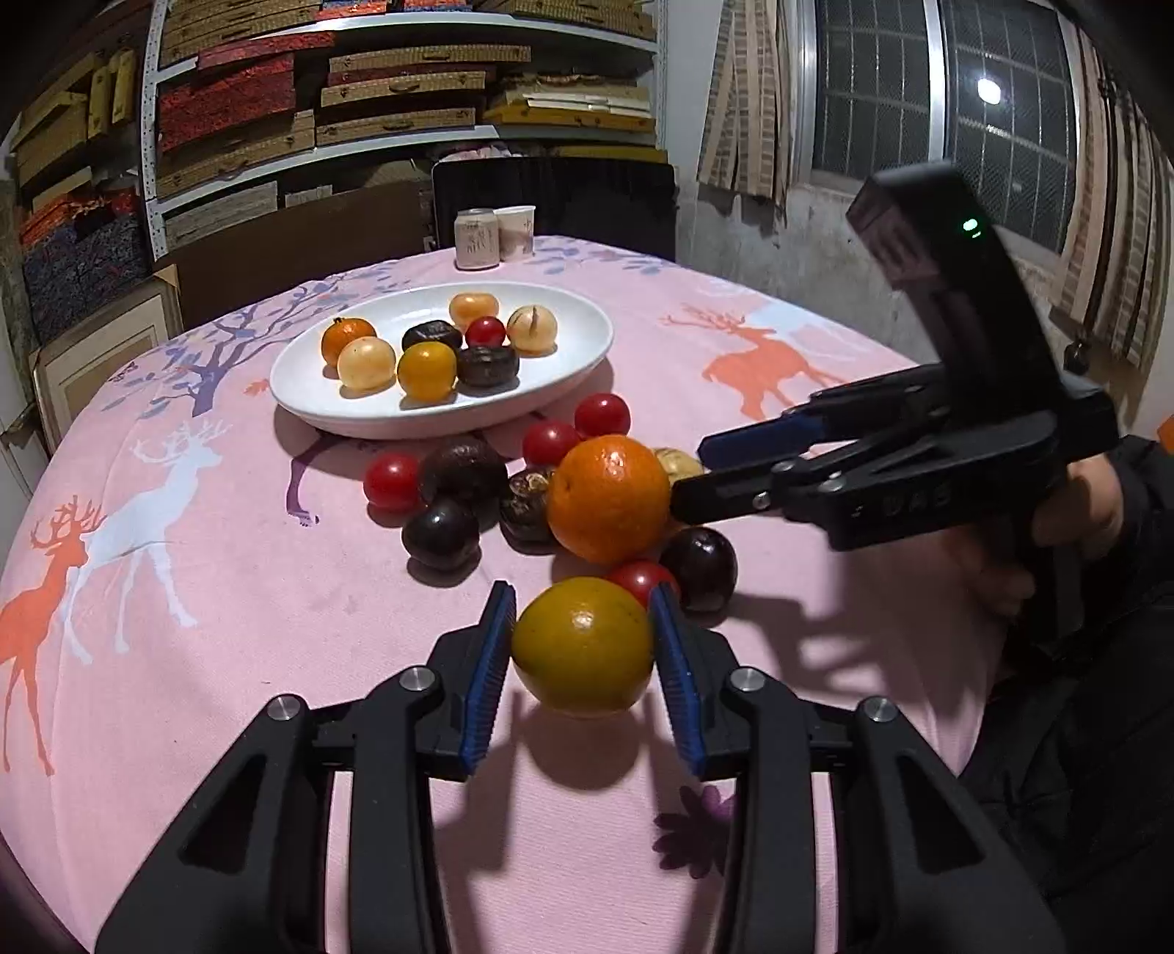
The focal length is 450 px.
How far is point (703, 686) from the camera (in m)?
0.077
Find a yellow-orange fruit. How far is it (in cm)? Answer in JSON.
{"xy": [584, 646], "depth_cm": 9.7}
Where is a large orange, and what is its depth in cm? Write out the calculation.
Location: (610, 497)
Opposite edges: (606, 435), (609, 568)
Span in the image = √((609 − 606)² + (568 − 435)²) = 133 px
Real span ≈ 4.6 cm
Depth = focal length × real span / span in the image = 450 × 4.6 / 133 = 15.6 cm
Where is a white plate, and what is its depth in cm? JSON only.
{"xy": [331, 397], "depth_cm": 28.5}
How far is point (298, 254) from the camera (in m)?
1.055
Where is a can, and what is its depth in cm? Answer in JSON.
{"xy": [478, 239], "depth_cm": 57.1}
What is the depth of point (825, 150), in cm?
117.6
